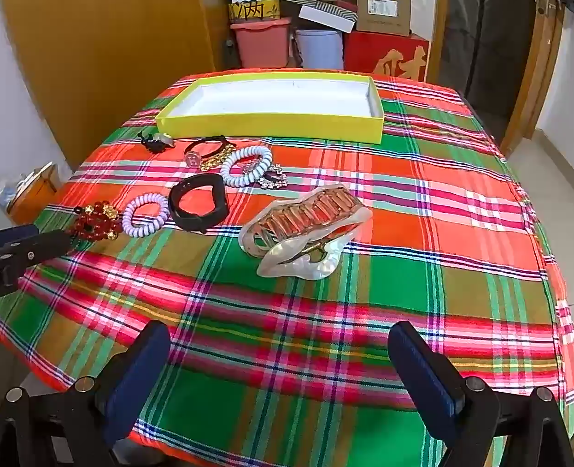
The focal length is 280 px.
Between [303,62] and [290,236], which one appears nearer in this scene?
[290,236]

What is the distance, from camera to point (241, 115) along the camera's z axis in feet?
0.976

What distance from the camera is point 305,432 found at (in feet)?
0.418

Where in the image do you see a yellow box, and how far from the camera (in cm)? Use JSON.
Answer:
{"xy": [269, 127], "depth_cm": 30.6}

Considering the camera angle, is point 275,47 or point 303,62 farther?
point 303,62

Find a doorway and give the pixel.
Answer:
(504,30)

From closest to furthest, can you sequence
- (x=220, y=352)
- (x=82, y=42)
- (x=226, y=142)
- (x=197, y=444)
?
(x=197, y=444) → (x=220, y=352) → (x=226, y=142) → (x=82, y=42)

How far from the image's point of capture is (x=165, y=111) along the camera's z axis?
1.097 ft

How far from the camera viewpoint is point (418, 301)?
0.177 meters

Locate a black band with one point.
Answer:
(198, 203)

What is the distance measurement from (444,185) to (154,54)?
0.896 metres

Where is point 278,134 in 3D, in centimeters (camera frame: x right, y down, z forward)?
(-1.0, -11.4, 31.3)

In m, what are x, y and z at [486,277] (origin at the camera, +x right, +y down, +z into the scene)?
(0.161, 0.033, 0.184)

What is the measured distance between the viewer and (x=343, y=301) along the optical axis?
18.3cm

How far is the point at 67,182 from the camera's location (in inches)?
11.95

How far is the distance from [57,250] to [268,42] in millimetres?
1048

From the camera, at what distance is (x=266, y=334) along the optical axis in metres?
0.170

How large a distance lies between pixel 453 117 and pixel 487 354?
0.354 m

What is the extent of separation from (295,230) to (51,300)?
0.753ft

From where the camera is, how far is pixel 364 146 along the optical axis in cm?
29.9
